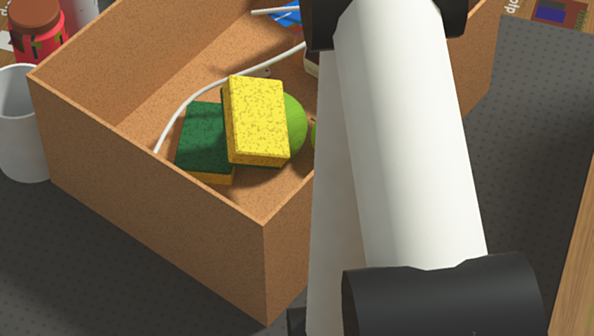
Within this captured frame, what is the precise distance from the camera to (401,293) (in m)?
0.585

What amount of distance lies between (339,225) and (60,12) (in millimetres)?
635

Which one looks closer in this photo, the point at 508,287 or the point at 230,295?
the point at 508,287

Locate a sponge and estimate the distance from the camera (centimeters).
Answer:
(204, 144), 146.6 centimeters

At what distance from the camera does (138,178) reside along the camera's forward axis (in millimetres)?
1323

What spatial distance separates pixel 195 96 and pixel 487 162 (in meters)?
0.324

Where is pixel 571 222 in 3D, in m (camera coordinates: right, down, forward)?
(0.288, 0.057, 1.431)

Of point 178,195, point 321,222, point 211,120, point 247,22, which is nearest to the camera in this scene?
point 321,222

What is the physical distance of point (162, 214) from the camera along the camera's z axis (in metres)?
1.340

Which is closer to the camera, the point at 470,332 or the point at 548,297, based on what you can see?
the point at 470,332

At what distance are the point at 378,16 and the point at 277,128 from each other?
2.340 feet

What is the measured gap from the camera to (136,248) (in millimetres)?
1414

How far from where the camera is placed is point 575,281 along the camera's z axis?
213.6cm

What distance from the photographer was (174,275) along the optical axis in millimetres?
1393

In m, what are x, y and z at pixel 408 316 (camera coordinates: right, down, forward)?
(0.047, 0.063, 0.578)

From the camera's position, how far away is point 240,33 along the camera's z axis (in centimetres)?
160.2

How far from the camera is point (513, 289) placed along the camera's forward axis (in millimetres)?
586

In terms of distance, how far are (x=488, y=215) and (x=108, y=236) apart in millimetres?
400
